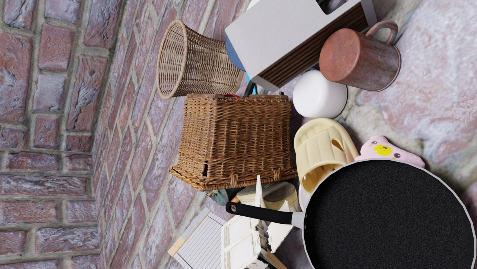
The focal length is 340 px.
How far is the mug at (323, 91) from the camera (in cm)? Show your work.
Edge pixels: (292, 94), (347, 94)
Physical span parallel to the image plane: about 11.1 cm
Apparent span = 347 - 292 = 55 px
Depth = focal length * physical span / apparent span = 340 * 11.1 / 55 = 68.6 cm
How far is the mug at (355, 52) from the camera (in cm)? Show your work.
Edge pixels: (319, 57), (401, 57)
Physical span parallel to the image plane: about 13.8 cm
Apparent span = 401 - 319 = 82 px
Depth = focal length * physical span / apparent span = 340 * 13.8 / 82 = 57.2 cm
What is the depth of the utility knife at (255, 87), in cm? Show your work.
Edge pixels: (246, 72), (254, 94)
Physical span parallel to the image plane: about 6.6 cm
Apparent span = sqrt((254 - 246)^2 + (94 - 72)^2) = 23 px
Depth = focal length * physical span / apparent span = 340 * 6.6 / 23 = 97.6 cm
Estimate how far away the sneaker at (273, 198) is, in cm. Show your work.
Edge pixels: (236, 193), (298, 201)
Physical span parallel to the image plane: about 14.2 cm
Apparent span = sqrt((298 - 236)^2 + (201 - 193)^2) = 63 px
Depth = focal length * physical span / apparent span = 340 * 14.2 / 63 = 76.6 cm
